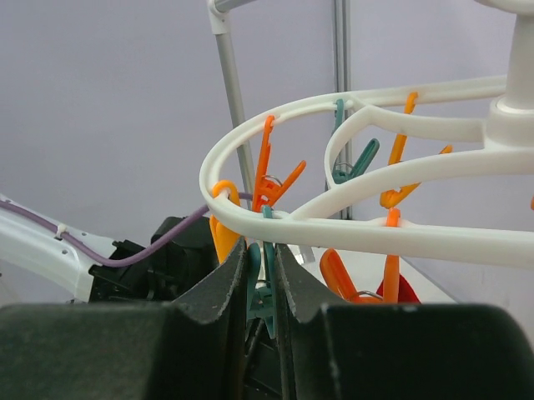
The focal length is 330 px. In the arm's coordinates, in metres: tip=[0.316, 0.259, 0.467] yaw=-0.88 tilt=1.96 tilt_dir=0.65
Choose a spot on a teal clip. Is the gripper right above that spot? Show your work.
Teal clip: pixel (264, 302)
Where the gripper would land: (261, 246)
Error right in the image ≈ -0.001 m
Error up in the image ≈ -0.016 m
Image right, in the arm's axes = (cos(yaw), sin(yaw)) = (cos(-0.88), sin(-0.88)) = (0.637, -0.771)
Image up, in the arm's axes = (-sin(yaw), cos(yaw)) = (0.771, 0.637)
Move = error right · image right + error up · image up = -0.001 · (0.637, -0.771) + (-0.016) · (0.771, 0.637) = (-0.013, -0.009) m
Target = tip + move = (0.316, 0.259) + (-0.013, -0.009) = (0.303, 0.250) m
Length of the move = √((-0.013)² + (-0.009)²) = 0.016 m
Lined up (within 0.02 m)? 0.016 < 0.02, so yes
